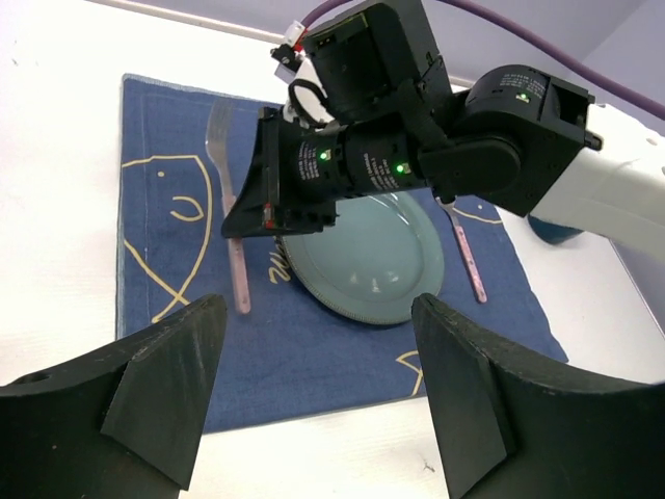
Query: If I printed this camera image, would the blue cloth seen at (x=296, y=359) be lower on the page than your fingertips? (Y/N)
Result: Y.
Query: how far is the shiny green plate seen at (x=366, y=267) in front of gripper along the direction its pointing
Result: Approximately 21.2 cm.
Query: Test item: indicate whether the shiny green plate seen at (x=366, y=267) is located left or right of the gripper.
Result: From what I can see, right.
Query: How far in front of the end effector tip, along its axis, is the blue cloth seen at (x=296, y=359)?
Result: That'd be 9.3 cm.
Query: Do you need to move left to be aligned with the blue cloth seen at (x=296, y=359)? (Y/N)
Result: Y.
